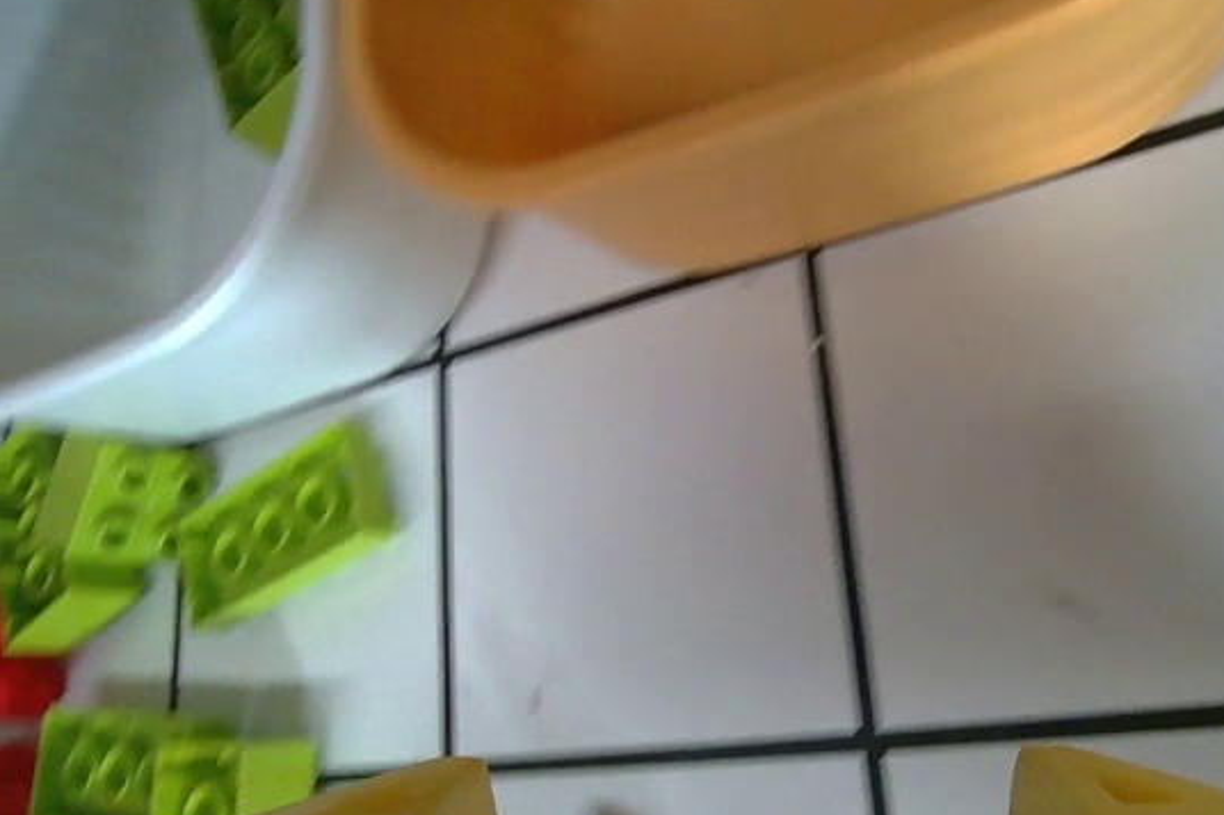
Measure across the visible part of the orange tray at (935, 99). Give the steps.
True size ≈ 14.3 cm
Edges: (355, 89), (1193, 89)
Apparent size = 1193 − 355 = 838 px
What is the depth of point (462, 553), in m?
0.21
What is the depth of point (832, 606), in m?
0.17
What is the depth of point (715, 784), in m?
0.17
